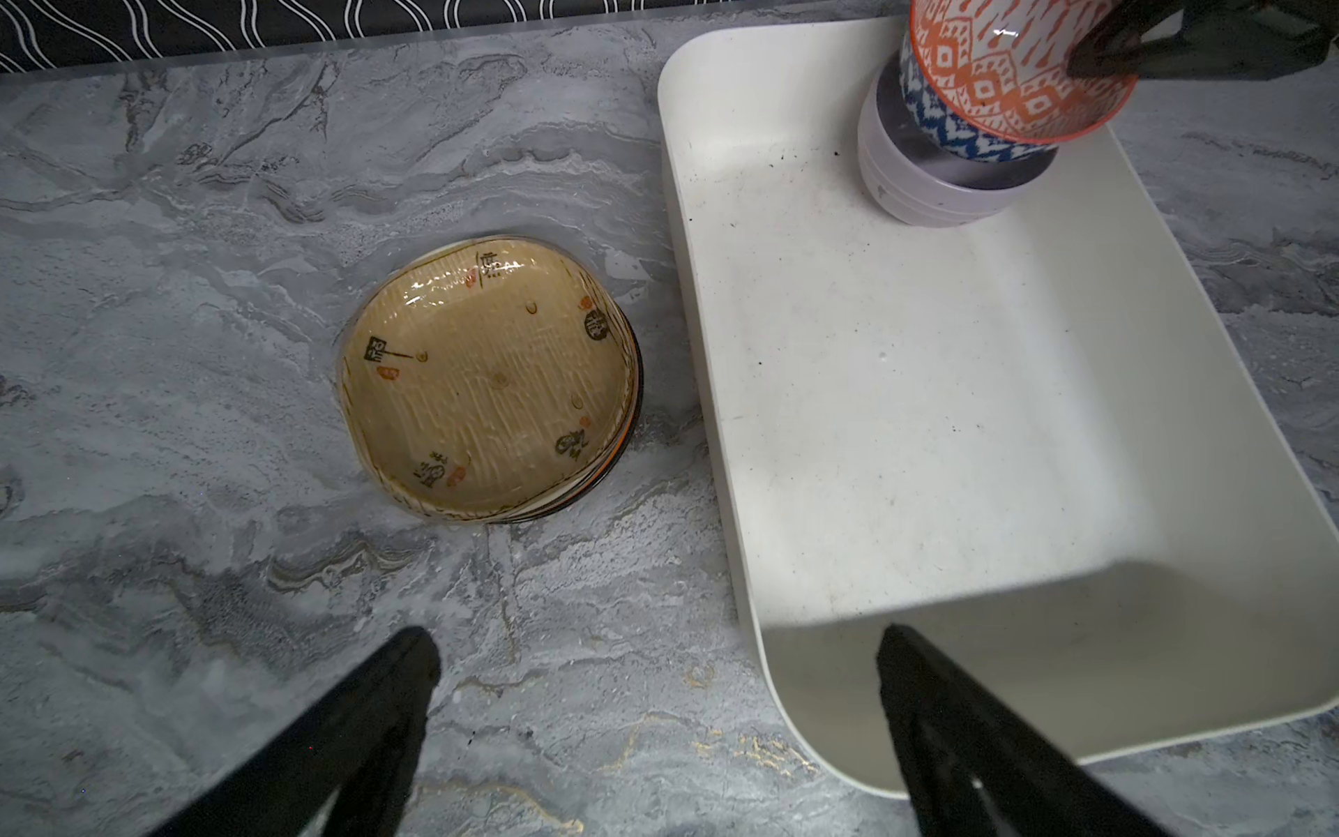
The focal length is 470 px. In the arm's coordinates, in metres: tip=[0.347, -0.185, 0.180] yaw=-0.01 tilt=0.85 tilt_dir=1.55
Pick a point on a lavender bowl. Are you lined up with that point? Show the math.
Lavender bowl: pixel (936, 190)
Going straight down, the gripper lands at: (649, 620)
Offset right in the picture ≈ 0.161 m
Offset up in the picture ≈ 0.209 m
Picture right, in the arm's axes = (cos(yaw), sin(yaw)) = (cos(-0.01), sin(-0.01)) = (1.000, -0.010)
Picture up, in the arm's axes = (-sin(yaw), cos(yaw)) = (0.010, 1.000)
Move = offset right × picture right + offset up × picture up = 0.161 × (1.000, -0.010) + 0.209 × (0.010, 1.000) = (0.163, 0.207) m
Target = tip + move = (0.347, -0.185) + (0.163, 0.207) = (0.510, 0.022) m
Length of the move = √(0.163² + 0.207²) = 0.263 m
Lined up (within 0.02 m)? 0.263 ≥ 0.02, so no
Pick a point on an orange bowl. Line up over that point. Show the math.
Orange bowl: pixel (1005, 78)
Going straight down, the gripper lands at: (649, 620)
Offset right in the picture ≈ 0.200 m
Offset up in the picture ≈ 0.262 m
Picture right, in the arm's axes = (cos(yaw), sin(yaw)) = (cos(-0.01), sin(-0.01)) = (1.000, -0.010)
Picture up, in the arm's axes = (-sin(yaw), cos(yaw)) = (0.010, 1.000)
Move = offset right × picture right + offset up × picture up = 0.200 × (1.000, -0.010) + 0.262 × (0.010, 1.000) = (0.203, 0.260) m
Target = tip + move = (0.347, -0.185) + (0.203, 0.260) = (0.550, 0.075) m
Length of the move = √(0.203² + 0.260²) = 0.330 m
Already lined up (within 0.02 m)? 0.330 ≥ 0.02, so no
